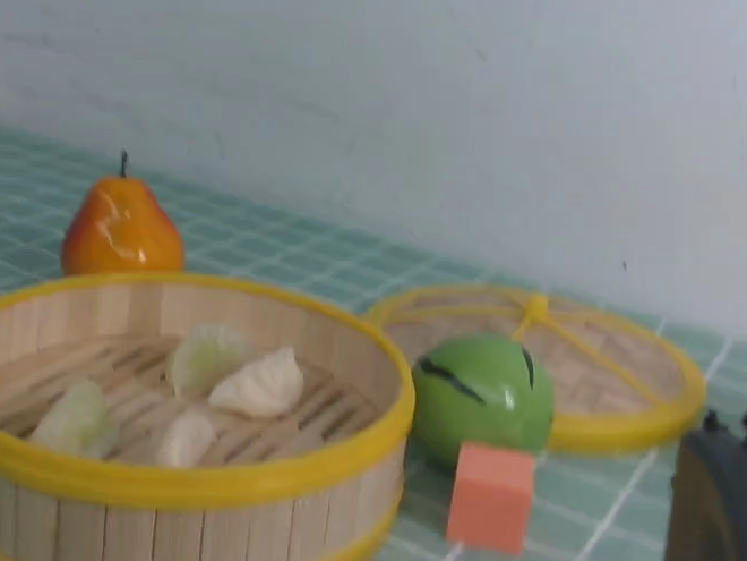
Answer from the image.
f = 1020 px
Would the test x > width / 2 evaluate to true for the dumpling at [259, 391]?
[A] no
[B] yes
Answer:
A
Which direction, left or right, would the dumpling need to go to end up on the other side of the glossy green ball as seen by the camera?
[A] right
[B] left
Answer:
A
